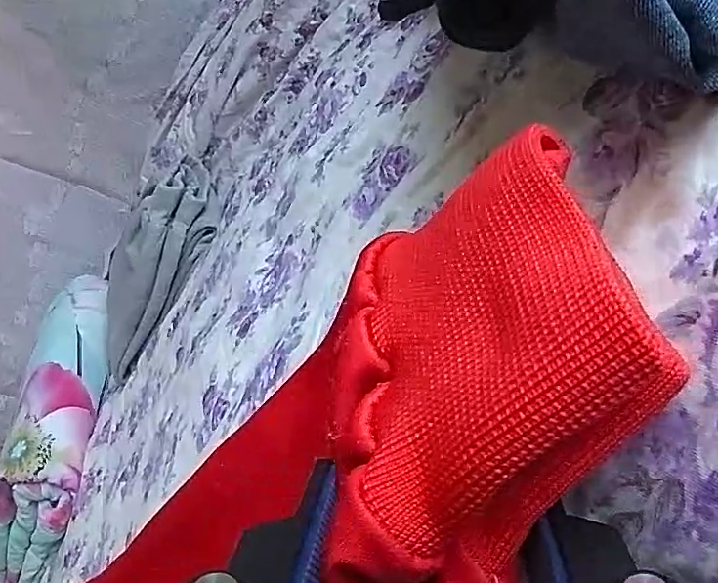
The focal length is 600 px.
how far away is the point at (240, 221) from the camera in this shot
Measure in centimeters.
approx. 51.5 cm
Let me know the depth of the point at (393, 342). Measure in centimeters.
approx. 11.4 cm
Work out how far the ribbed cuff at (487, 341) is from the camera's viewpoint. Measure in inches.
approx. 3.7 in
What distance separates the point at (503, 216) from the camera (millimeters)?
approx. 101 mm
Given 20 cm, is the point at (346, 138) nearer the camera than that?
no
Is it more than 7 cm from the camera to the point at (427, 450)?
yes
